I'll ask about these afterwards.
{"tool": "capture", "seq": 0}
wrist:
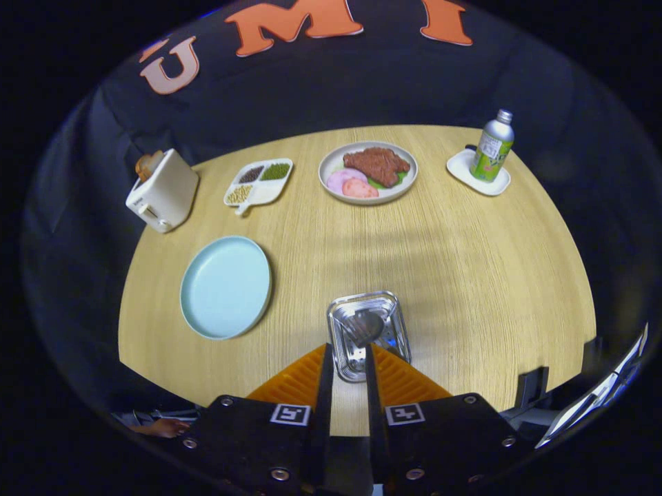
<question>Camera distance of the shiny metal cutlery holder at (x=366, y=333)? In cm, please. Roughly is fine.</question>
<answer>28</answer>
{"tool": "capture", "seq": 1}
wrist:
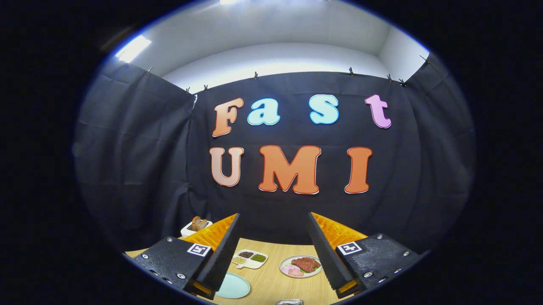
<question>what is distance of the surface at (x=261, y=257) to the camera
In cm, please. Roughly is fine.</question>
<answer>52</answer>
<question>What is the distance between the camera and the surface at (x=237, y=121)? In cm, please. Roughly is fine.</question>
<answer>95</answer>
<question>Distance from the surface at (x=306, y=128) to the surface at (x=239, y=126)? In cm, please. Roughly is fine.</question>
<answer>46</answer>
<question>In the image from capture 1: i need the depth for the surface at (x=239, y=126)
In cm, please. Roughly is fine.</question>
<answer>94</answer>
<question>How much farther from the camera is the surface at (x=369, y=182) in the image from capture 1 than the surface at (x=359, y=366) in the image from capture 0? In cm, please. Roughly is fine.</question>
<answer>43</answer>
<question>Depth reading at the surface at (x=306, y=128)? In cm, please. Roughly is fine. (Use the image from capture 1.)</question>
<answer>80</answer>
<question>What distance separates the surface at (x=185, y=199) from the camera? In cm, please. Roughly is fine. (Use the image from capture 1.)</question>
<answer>99</answer>
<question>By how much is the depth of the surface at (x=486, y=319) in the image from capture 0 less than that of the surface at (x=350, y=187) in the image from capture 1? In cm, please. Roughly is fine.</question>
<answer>45</answer>
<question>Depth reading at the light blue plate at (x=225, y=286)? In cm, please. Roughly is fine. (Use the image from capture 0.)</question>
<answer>38</answer>
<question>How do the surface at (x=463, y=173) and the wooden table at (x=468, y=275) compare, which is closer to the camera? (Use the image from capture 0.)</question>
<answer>wooden table at (x=468, y=275)</answer>
